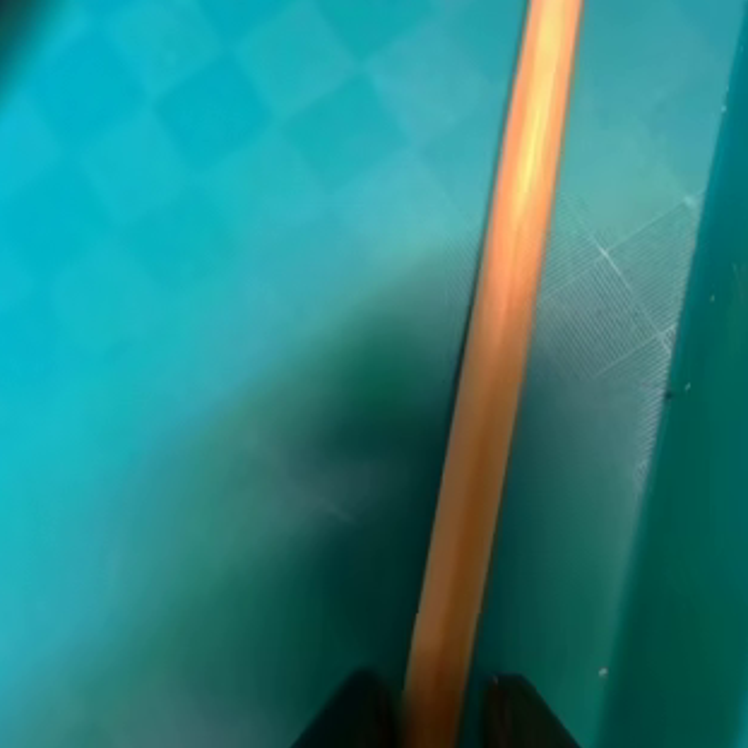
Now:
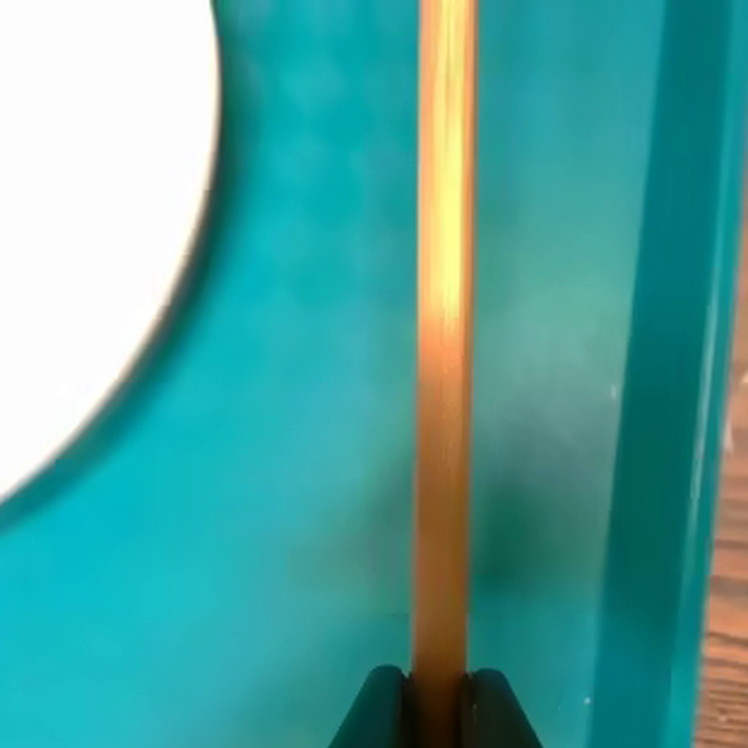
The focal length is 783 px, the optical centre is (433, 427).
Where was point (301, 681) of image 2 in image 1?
[164, 614]
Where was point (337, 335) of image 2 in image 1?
[257, 76]
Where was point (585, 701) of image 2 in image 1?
[599, 673]
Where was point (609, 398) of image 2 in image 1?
[681, 208]
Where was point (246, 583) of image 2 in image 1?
[87, 456]
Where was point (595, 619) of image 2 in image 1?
[626, 550]
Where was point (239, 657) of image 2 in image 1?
[69, 570]
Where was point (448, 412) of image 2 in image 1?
moved
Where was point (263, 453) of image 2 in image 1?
[126, 255]
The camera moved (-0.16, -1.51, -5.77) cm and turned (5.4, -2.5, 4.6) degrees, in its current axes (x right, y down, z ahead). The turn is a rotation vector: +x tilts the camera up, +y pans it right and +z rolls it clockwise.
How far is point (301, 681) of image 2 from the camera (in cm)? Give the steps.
Match in image 1: (164, 614)
Lens distortion: small
Without the rotation = (164, 614) rotated by (-5.4, 2.5, -4.6) degrees = (214, 711)
Shift in x = 214 − 301 = -87 px
Pixels from centre = 214 − 433 = -219 px
Depth = (focal length × move right − pixels from centre × move ahead) / shift = (783 × (-0.16) − (-219) × (-5.77)) / (-87) = (-125.28 − 1263.63) / (-87) = -1388.91 / (-87) = 16.0 cm
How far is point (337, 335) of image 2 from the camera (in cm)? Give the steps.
Match in image 1: (257, 76)
Lens distortion: small
Without the rotation = (257, 76) rotated by (-5.4, 2.5, -4.6) degrees = (275, 177)
Shift in y = 177 − 335 = -158 px
Pixels from centre = 177 − 427 = -250 px
Depth = (focal length × move down − pixels from centre × move ahead) / shift = (783 × (-1.51) − (-250) × (-5.77)) / (-158) = (-1182.33 − 1442.5) / (-158) = -2624.83 / (-158) = 16.6 cm
